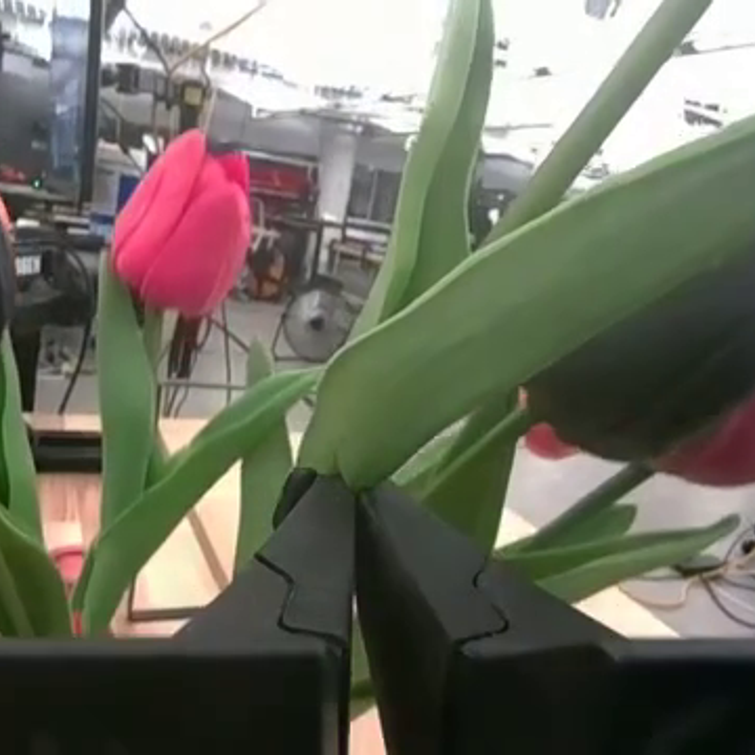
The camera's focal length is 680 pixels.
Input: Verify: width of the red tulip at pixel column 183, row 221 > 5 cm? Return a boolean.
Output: False
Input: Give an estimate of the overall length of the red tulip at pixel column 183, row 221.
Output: 4.9 cm.
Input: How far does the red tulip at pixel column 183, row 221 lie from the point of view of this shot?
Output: 17.8 cm.
